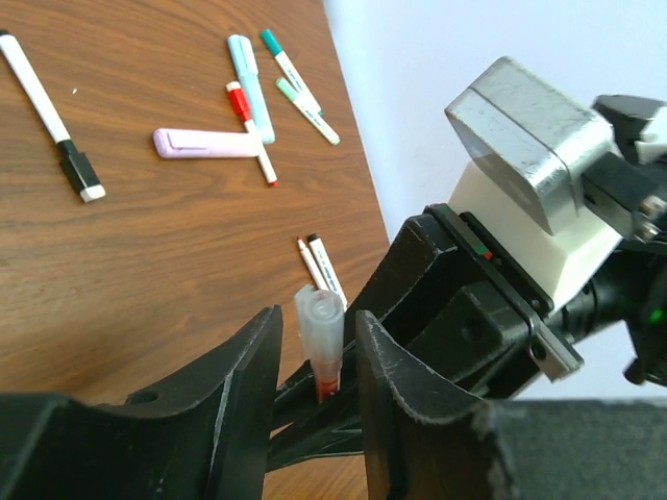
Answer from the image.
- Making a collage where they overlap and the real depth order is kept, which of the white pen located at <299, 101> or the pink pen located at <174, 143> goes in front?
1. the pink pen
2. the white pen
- 1.
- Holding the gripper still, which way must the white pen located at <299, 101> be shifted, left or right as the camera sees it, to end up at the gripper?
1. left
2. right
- 2.
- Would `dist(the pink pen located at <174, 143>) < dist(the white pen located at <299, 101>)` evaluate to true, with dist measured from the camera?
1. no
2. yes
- 2.
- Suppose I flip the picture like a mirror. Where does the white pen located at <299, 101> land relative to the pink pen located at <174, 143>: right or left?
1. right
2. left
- 2.
